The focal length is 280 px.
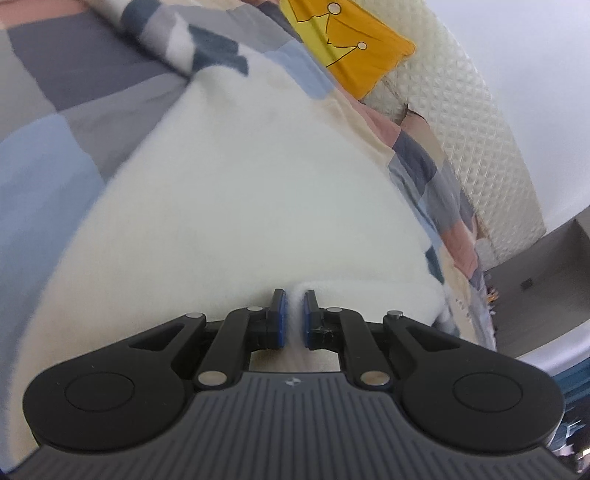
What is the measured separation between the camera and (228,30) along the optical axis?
408 mm

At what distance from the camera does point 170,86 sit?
23.0 centimetres

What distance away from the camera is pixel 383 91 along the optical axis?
0.91 m

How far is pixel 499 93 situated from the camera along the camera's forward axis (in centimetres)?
84.0

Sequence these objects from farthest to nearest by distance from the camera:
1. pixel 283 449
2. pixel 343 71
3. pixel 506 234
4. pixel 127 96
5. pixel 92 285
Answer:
pixel 506 234
pixel 343 71
pixel 127 96
pixel 92 285
pixel 283 449

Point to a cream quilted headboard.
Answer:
(471, 122)

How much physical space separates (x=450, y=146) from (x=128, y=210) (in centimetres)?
115.8

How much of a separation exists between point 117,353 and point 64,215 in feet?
0.35

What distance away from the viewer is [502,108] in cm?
86.8

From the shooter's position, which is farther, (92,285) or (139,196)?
(139,196)

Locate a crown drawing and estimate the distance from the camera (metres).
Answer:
(346, 48), 0.727 metres

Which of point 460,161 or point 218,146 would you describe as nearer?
point 218,146

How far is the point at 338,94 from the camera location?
620mm

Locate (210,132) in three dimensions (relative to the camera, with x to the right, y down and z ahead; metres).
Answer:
(-0.075, -0.088, 0.230)

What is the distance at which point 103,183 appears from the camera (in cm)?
14.3

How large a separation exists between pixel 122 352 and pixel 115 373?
1.1cm

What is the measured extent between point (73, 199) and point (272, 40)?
572 millimetres

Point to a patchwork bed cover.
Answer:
(55, 122)

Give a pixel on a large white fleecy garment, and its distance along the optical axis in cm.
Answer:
[236,206], 20.4 cm

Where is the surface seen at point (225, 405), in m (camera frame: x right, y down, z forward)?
(-0.015, 0.039, 0.051)

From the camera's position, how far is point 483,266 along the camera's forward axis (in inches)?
48.85
